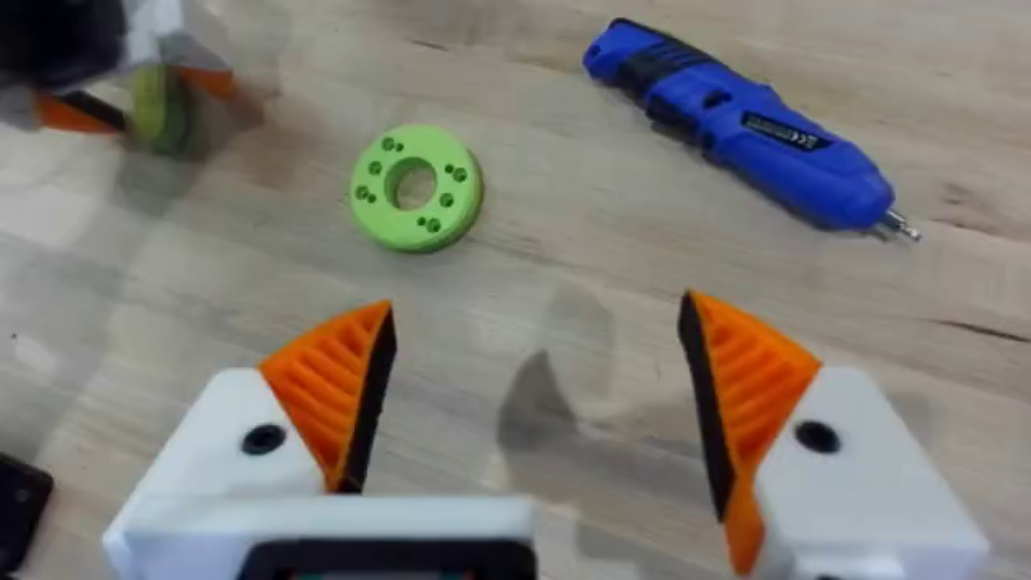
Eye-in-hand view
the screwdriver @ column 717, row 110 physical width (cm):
4.9
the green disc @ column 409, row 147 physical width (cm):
8.8
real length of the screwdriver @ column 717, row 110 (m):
0.236
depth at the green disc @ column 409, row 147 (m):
0.408
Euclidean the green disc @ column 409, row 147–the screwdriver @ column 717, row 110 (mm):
203
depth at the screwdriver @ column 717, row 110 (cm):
35.9
